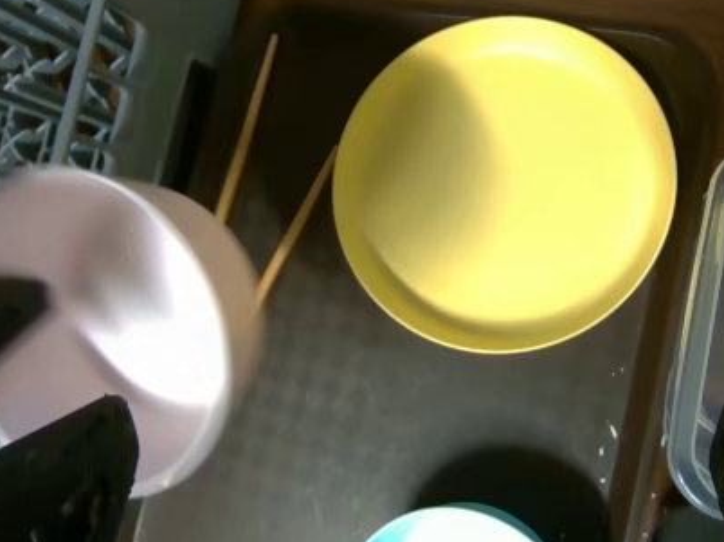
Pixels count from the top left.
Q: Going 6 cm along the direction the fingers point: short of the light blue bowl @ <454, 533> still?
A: yep
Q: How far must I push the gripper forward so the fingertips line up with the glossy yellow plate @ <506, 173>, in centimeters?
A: 24.9 cm
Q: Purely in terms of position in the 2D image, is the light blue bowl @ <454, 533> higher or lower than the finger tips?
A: lower
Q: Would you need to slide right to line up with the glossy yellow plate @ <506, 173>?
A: yep
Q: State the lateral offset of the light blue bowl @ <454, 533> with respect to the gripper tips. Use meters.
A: right 0.019 m
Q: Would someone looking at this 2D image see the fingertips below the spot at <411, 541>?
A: nope
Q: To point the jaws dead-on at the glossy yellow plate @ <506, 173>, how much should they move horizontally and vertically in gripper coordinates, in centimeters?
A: right 5.0 cm and down 3.5 cm
